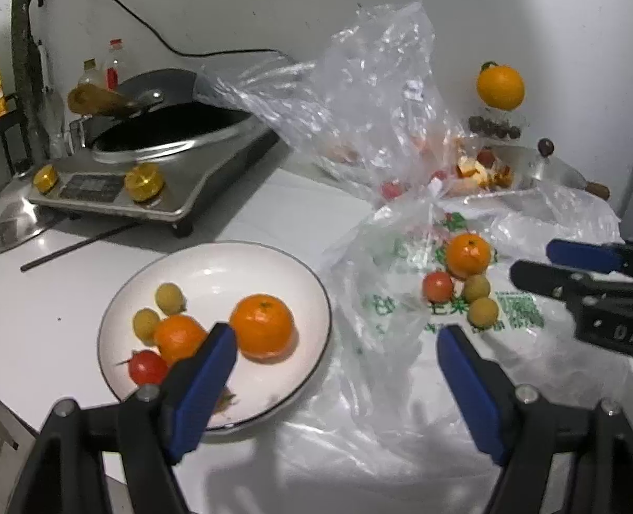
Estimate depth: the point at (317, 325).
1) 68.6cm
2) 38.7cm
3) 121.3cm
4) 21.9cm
4) 21.9cm
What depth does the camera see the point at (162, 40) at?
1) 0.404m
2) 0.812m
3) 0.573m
3) 0.573m
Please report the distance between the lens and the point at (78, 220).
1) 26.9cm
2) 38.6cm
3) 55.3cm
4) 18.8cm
2) 38.6cm
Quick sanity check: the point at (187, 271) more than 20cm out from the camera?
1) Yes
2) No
1) Yes
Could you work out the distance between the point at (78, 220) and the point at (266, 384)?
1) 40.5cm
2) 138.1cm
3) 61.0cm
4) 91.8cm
1) 40.5cm
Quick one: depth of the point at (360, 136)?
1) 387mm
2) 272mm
1) 387mm
